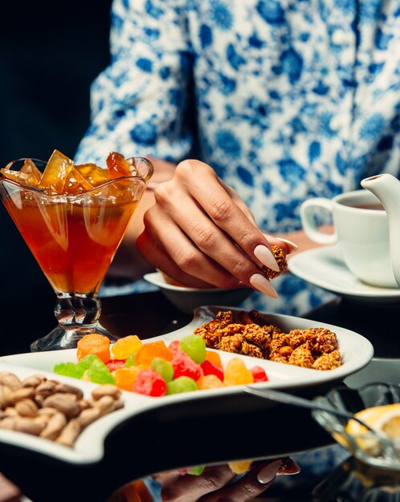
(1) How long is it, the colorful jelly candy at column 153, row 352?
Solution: 2.1 centimetres
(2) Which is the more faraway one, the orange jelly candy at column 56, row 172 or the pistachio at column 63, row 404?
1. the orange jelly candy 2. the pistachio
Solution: 1
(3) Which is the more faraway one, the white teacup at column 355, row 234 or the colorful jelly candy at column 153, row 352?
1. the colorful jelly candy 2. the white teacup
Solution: 2
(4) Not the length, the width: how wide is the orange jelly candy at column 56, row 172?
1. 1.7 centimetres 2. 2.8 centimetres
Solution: 1
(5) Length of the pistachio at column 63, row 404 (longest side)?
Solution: 2.0 centimetres
